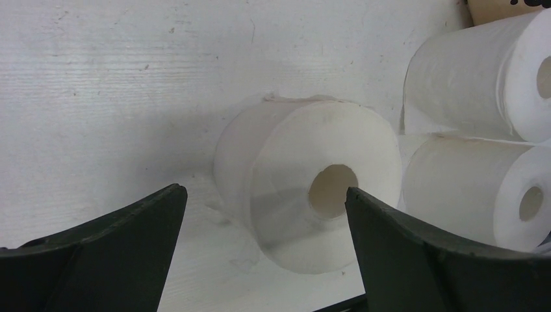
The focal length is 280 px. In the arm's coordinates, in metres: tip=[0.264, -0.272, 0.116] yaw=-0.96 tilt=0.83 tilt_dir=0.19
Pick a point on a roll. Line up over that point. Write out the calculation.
Roll: pixel (312, 201)
Where the gripper would land: (261, 189)
Error right in the image ≈ 0.035 m
Error up in the image ≈ -0.011 m
Image right, in the arm's axes = (cos(yaw), sin(yaw)) = (cos(-0.96), sin(-0.96)) = (0.574, -0.819)
Image up, in the arm's axes = (-sin(yaw), cos(yaw)) = (0.819, 0.574)
Move = error right * image right + error up * image up = 0.035 * (0.574, -0.819) + (-0.011) * (0.819, 0.574) = (0.011, -0.035) m
New position = tip + move = (0.264, -0.272) + (0.011, -0.035) = (0.275, -0.307) m
Length of the move = sqrt(0.011^2 + (-0.035)^2) = 0.037 m
Lined up before the move (within 0.02 m)? 0.037 >= 0.02, so no
